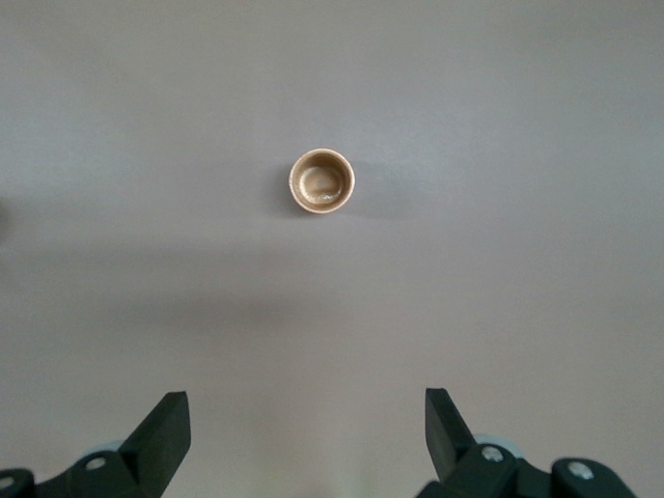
Is the table @ (308, 421) more than 30cm from where the picture was taken? (yes/no)
yes
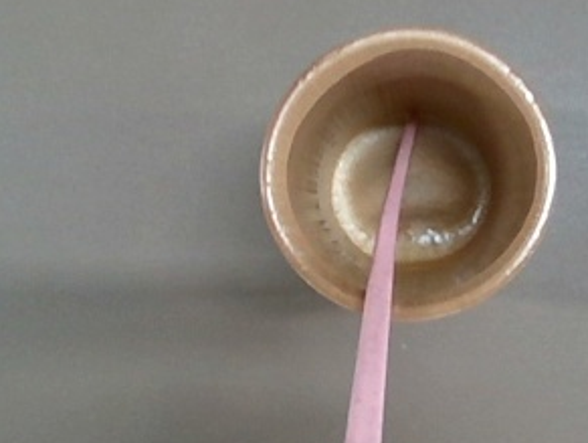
Is the chopstick @ (372, 350) more than 10cm from where the picture was taken? (yes/no)
yes
